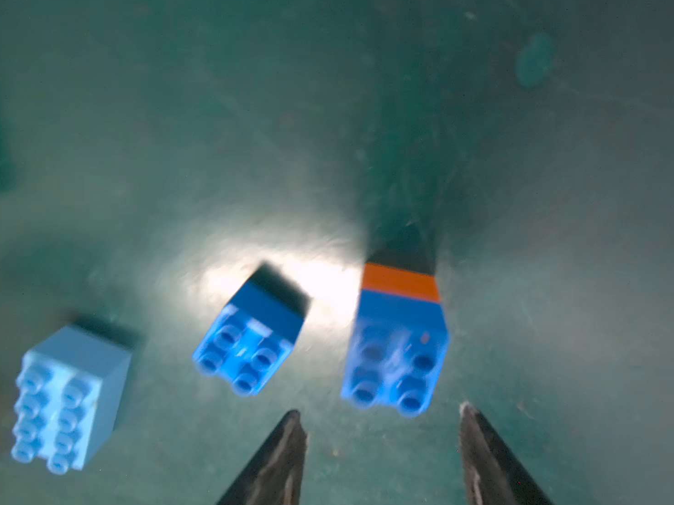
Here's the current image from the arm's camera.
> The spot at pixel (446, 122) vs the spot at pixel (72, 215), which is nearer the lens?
the spot at pixel (446, 122)
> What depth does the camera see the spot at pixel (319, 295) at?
14.5 centimeters
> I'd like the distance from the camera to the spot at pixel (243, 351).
13.6 centimeters
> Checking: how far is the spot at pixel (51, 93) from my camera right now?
13.2 centimeters
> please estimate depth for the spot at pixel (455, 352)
14.4 centimeters
